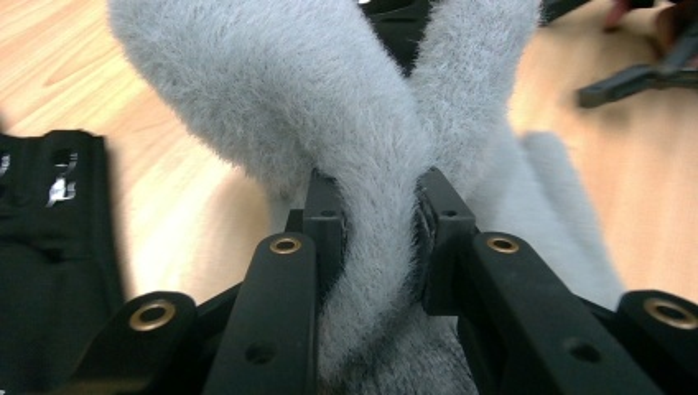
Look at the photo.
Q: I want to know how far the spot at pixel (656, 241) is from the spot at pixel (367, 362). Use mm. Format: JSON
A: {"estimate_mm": 230}
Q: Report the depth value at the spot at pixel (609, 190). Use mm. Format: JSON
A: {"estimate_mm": 236}
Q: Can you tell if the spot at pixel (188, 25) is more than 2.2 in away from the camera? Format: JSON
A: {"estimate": true}
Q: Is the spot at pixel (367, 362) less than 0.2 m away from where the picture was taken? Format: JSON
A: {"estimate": true}
